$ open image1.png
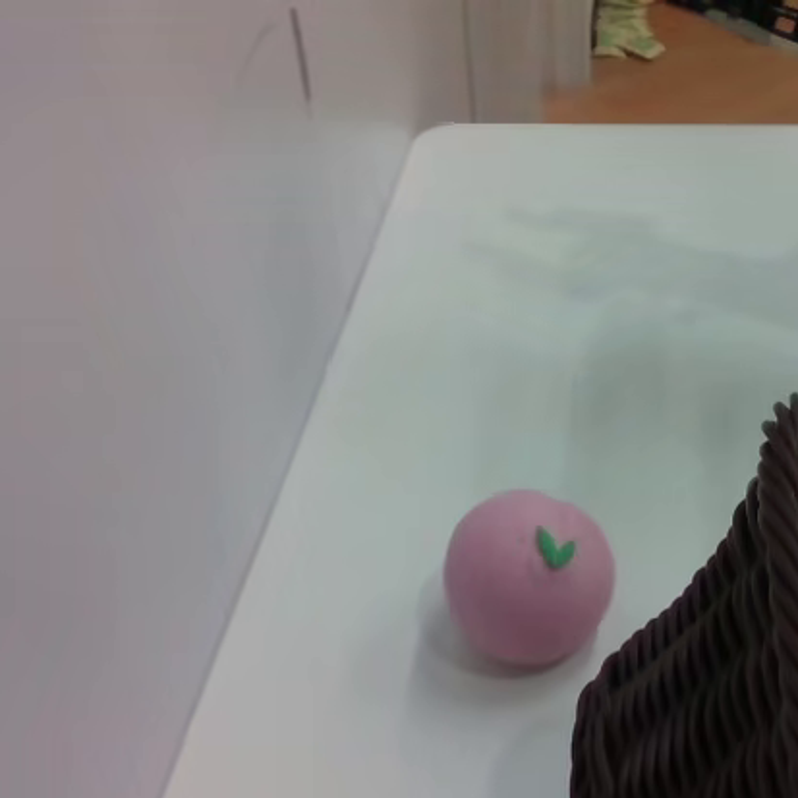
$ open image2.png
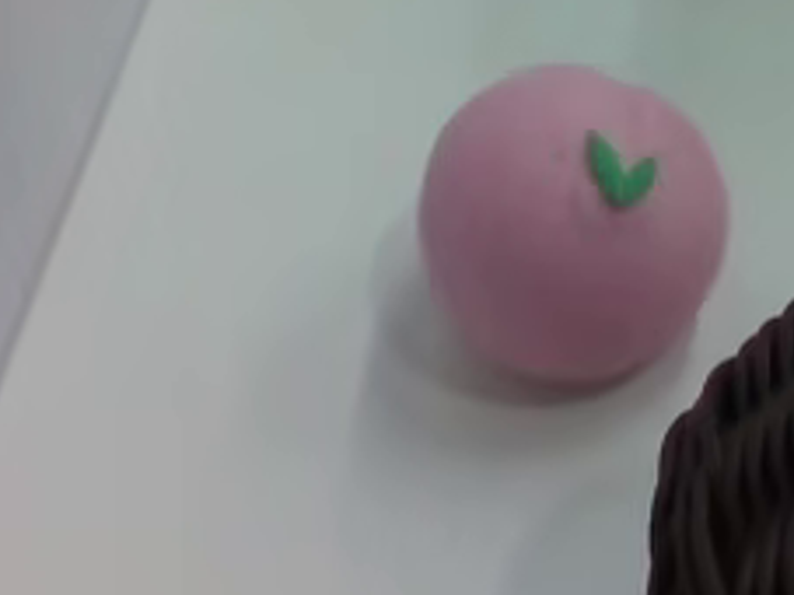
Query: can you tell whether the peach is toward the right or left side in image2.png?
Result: right
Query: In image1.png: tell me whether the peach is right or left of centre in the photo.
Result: right
